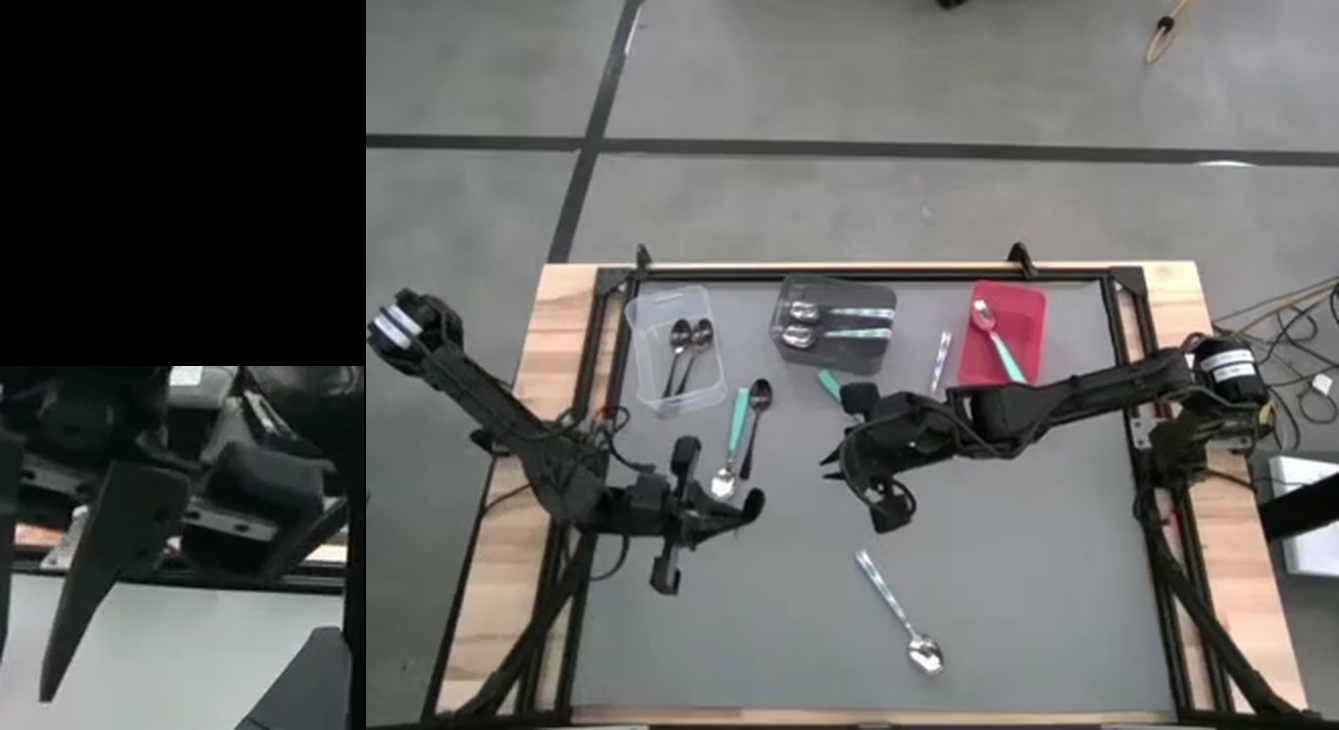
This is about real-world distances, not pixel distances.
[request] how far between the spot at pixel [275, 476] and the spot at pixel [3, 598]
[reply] 102 mm
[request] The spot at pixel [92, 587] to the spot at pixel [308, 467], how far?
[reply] 94 mm
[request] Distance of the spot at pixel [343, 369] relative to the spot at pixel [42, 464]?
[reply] 173 mm
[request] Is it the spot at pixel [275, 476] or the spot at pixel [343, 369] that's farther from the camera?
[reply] The spot at pixel [275, 476]
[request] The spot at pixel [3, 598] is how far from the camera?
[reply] 220 mm
